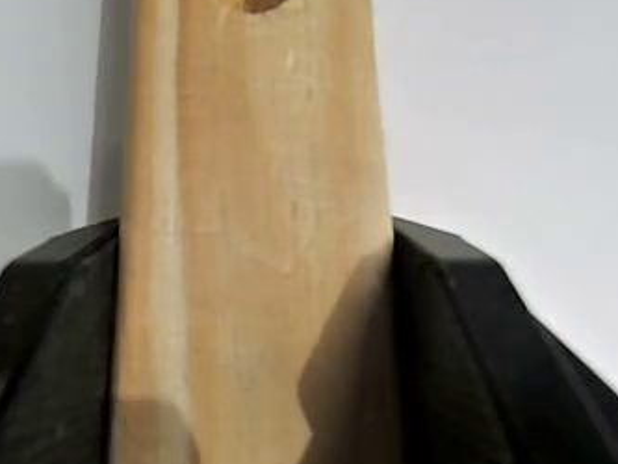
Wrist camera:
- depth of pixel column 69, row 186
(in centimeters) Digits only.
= 10
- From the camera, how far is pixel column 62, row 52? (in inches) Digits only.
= 4
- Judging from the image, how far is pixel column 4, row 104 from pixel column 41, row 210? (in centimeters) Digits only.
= 2
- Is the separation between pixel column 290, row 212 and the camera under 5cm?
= nope
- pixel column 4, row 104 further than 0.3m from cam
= nope
